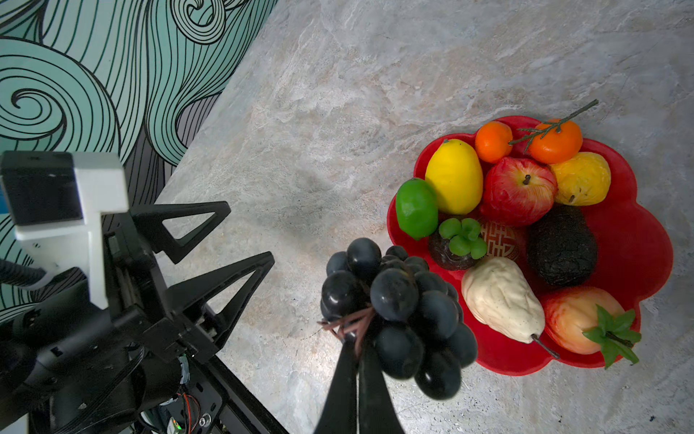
Question: With zero at the image's left edge, would a horizontal ruler reading at the avocado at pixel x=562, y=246 exceed one at the lemon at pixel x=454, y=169?
Answer: yes

Question: If you stood where the camera is, facing the same way, which way, left or right, would you turn your head to look straight at the red flower-shaped fruit bowl at pixel x=634, y=247?
Answer: right

Question: If this photo were flipped upside down, would the avocado appear above the lemon?
Answer: yes

Question: Would a block dropped immediately to the image-right of the avocado crowd the space between the avocado and the lemon?
Answer: no

Question: If the photo were rotated a quarter turn counterclockwise, would the apple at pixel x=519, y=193 end up nearer the top or bottom?
Answer: top

Question: If the apple were shoved to the left across the picture, would it head toward the middle or the edge?
Answer: the middle

